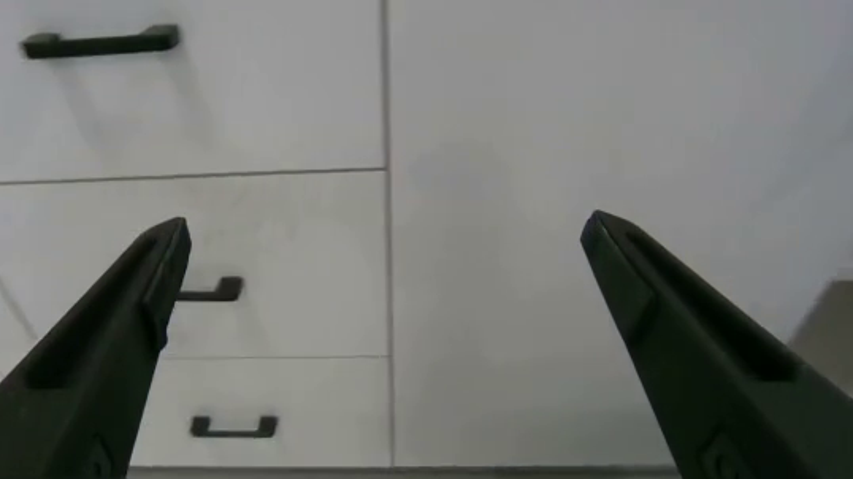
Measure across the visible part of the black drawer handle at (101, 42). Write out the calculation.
Physical span ~ 10.1 cm
Edge pixels: (23, 48), (178, 37)
Apparent span = sqrt((178 - 23)**2 + (48 - 37)**2) = 155 px
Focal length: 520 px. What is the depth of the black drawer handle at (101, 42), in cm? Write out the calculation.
Depth = focal length * physical span / apparent span = 520 * 10.1 / 155 = 33.9 cm
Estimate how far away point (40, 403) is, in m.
0.075
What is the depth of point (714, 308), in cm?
9.4
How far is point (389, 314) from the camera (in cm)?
48.4
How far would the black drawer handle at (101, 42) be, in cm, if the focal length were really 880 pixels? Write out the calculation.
Depth = focal length * physical span / apparent span = 880 * 10.1 / 155 = 57.3 cm
